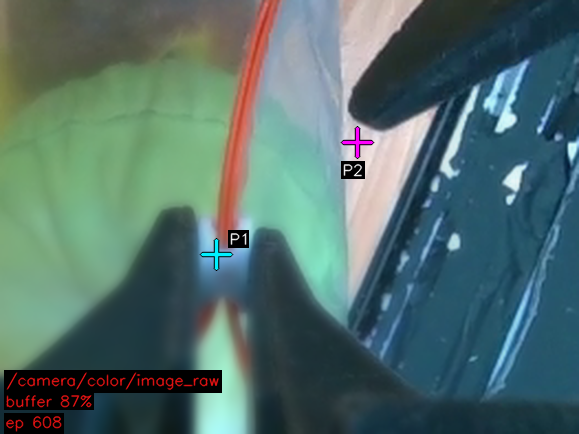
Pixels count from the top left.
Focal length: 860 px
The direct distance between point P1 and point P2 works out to 27.2 centimeters.
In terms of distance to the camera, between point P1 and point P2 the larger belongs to point P2.
